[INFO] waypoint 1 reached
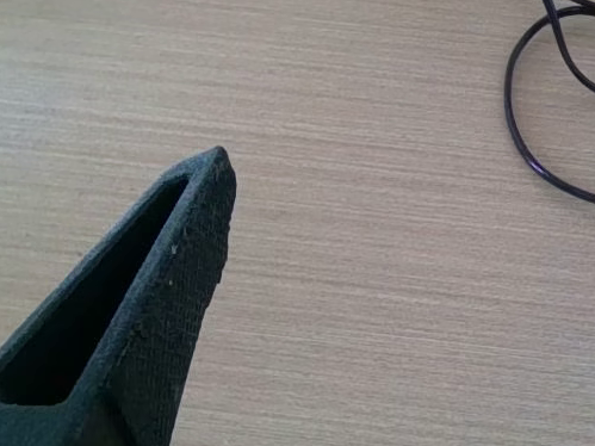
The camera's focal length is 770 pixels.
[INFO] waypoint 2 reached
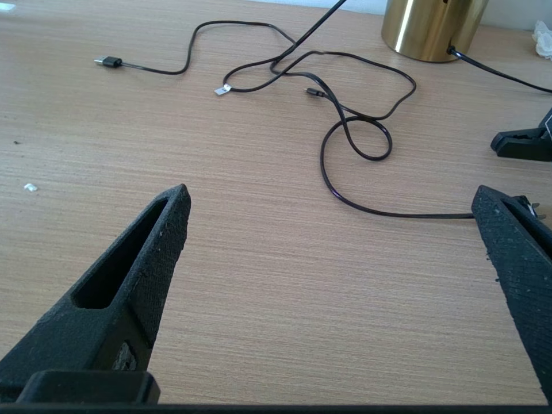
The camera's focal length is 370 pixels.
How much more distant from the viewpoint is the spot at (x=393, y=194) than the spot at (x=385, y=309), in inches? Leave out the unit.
2.5
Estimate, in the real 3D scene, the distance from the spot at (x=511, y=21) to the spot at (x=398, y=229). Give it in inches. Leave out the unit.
16.1
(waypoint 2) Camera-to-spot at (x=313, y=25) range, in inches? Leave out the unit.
18.8
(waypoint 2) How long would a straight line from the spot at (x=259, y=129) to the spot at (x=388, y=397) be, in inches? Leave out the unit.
10.5
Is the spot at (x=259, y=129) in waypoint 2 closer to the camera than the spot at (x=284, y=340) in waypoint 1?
no
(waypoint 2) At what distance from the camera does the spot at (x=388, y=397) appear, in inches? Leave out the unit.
9.3
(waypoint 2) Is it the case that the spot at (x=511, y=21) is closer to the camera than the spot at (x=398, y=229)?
no
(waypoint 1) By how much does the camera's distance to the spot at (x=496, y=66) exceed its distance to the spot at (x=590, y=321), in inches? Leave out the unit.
3.1
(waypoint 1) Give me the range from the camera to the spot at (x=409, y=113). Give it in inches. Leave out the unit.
13.7
